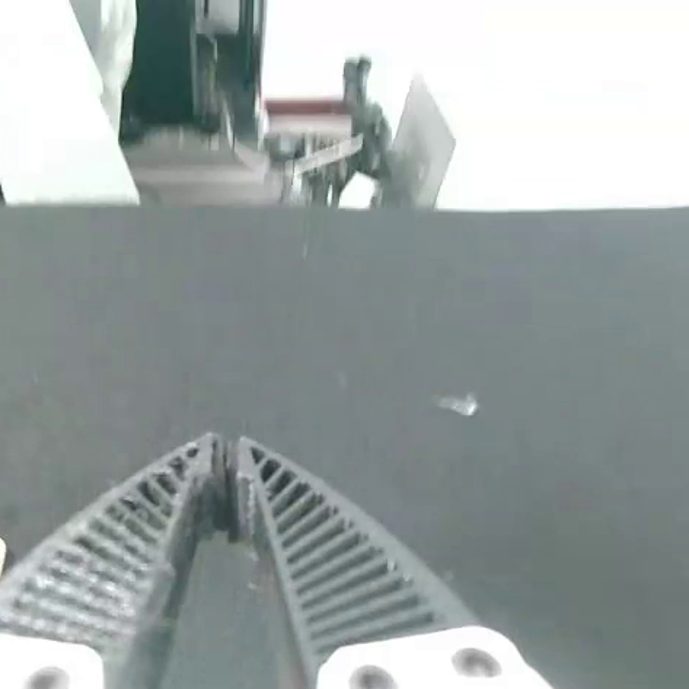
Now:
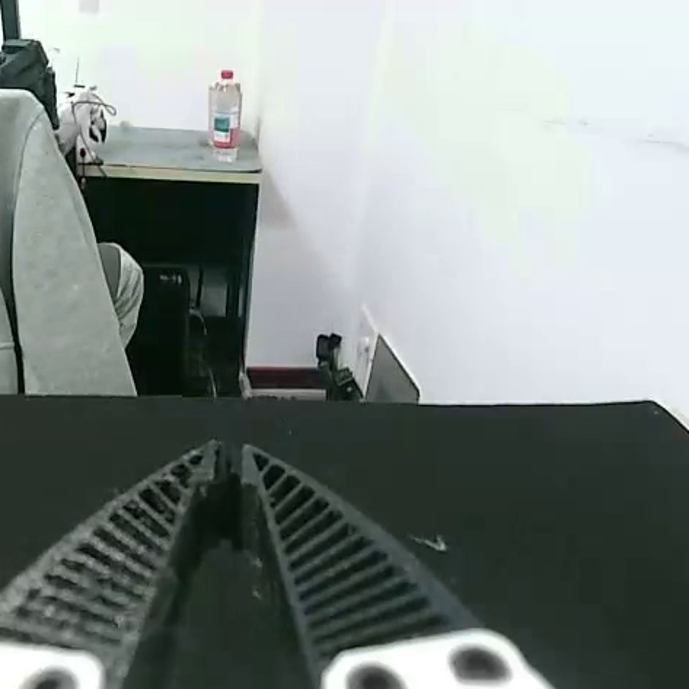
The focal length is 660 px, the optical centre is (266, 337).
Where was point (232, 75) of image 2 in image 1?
out of view
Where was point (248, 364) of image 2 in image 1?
[265, 96]
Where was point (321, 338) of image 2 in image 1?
[348, 65]
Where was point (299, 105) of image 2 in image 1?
out of view
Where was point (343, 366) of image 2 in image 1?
[372, 100]
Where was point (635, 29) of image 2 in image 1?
out of view
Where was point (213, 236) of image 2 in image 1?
out of view
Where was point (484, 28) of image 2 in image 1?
out of view
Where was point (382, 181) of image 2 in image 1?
out of view
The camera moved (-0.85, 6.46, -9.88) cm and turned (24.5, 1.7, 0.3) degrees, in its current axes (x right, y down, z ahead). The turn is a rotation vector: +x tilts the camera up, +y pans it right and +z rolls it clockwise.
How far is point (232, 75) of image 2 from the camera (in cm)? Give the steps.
In image 1: out of view, so can't triangulate
Depth ≈ 190.2 cm
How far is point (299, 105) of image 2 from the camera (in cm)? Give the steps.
In image 1: out of view, so can't triangulate
Depth ≈ 173.6 cm
